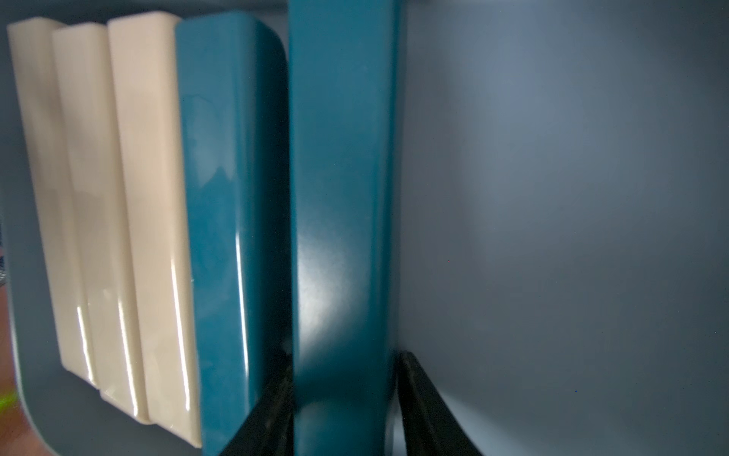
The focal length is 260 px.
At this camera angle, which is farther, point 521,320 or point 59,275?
point 59,275

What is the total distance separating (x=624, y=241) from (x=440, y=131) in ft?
0.203

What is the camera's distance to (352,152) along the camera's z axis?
2.50 inches

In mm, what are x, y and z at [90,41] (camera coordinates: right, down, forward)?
(-88, -57, 84)

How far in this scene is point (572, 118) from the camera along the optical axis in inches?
2.92

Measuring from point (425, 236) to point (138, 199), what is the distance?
0.100 meters

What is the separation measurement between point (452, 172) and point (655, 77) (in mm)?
55

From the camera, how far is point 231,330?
0.262ft

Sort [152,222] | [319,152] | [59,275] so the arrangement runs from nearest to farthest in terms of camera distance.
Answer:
[319,152] < [152,222] < [59,275]

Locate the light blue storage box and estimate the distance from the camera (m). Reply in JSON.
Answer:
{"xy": [552, 197], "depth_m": 0.078}

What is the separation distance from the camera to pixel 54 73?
0.299 feet

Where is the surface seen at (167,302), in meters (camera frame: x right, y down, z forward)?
(-0.066, 0.025, 0.089)

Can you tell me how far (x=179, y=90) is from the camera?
0.076 meters

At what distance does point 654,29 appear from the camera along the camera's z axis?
0.067 meters

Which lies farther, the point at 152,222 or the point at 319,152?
the point at 152,222

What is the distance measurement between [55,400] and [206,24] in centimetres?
16.8

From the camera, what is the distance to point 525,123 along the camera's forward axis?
0.078 meters

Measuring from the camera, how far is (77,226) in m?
0.099
